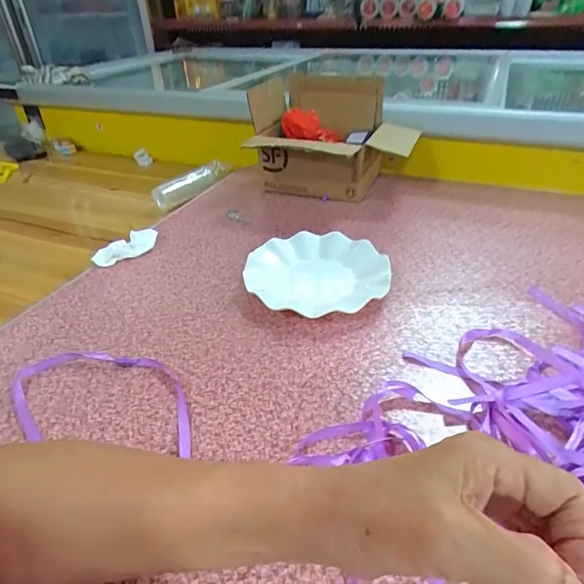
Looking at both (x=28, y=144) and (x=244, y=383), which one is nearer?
(x=244, y=383)

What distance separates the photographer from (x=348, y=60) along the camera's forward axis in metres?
1.702

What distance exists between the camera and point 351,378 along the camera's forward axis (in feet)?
1.369

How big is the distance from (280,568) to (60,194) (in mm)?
900

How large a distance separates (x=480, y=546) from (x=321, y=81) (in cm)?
77.6

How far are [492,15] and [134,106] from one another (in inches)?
53.85

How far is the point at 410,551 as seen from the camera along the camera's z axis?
163mm

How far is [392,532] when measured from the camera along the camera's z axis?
0.555 feet

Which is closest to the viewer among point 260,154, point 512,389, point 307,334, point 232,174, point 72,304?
point 512,389

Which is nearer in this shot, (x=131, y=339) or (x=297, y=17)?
(x=131, y=339)

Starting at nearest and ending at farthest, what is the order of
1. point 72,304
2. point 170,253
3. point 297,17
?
point 72,304, point 170,253, point 297,17

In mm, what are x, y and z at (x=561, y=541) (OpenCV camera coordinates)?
(114, 106, 177)

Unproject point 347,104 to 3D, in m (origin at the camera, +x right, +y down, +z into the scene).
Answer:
(0.101, -0.344, 0.768)

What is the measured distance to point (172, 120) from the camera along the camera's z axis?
1.036m

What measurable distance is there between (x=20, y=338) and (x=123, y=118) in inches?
31.90

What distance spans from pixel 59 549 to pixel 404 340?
34.9 centimetres

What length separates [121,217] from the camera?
0.815 metres

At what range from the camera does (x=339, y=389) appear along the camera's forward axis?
0.407 meters

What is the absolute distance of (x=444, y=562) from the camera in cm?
15.5

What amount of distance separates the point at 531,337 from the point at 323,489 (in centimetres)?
35.8

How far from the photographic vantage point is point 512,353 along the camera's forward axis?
1.417ft

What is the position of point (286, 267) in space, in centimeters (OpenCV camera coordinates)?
(-0.7, -3.2, 55.2)

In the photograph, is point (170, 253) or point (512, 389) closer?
point (512, 389)
